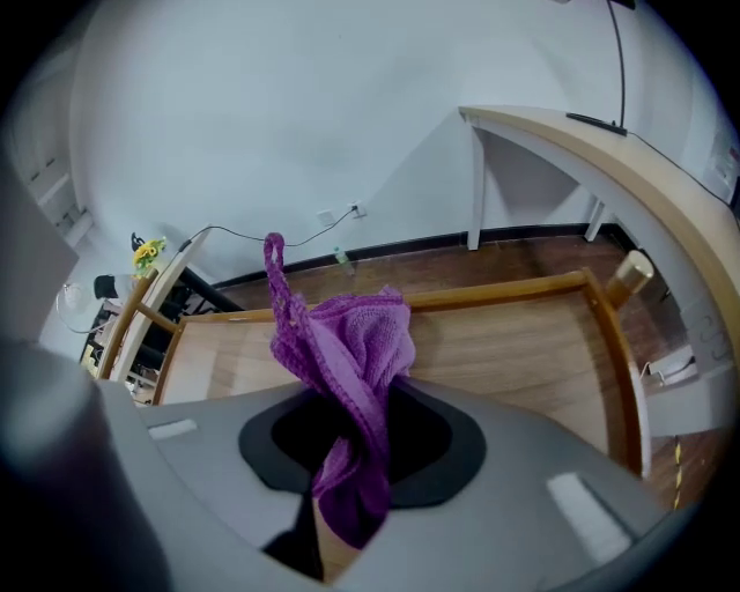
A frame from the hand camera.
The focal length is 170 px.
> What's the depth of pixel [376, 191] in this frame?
That's 76.7 cm.
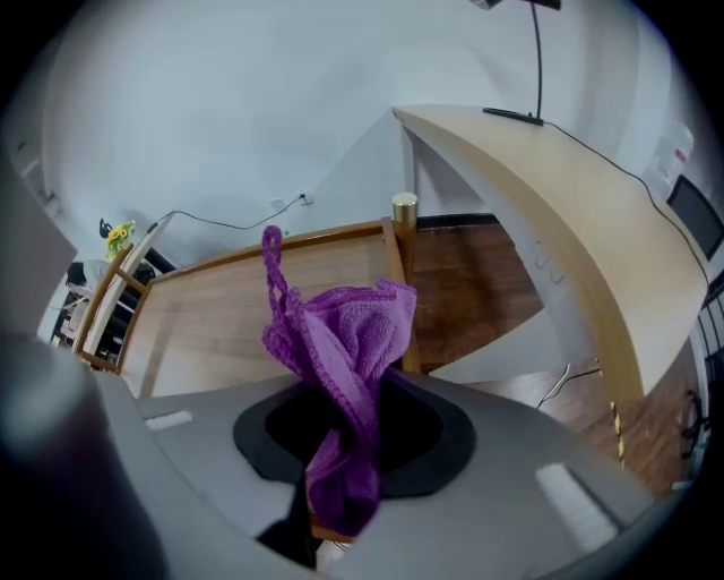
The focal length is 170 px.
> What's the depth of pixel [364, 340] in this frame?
That's 9.1 cm.
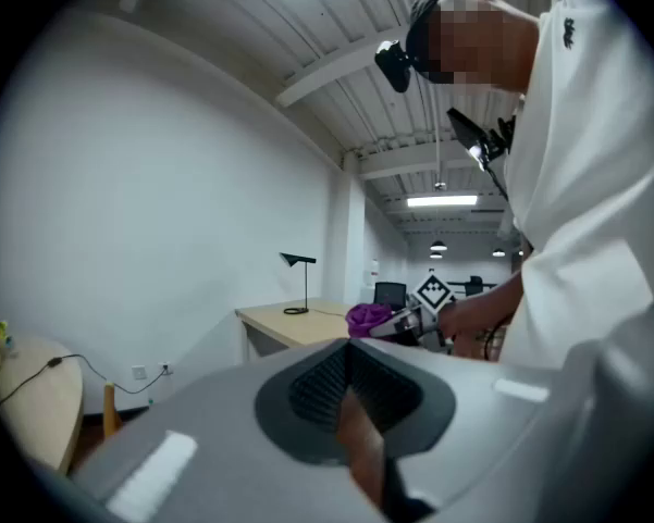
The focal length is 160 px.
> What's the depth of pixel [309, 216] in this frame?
That's 179.2 cm.
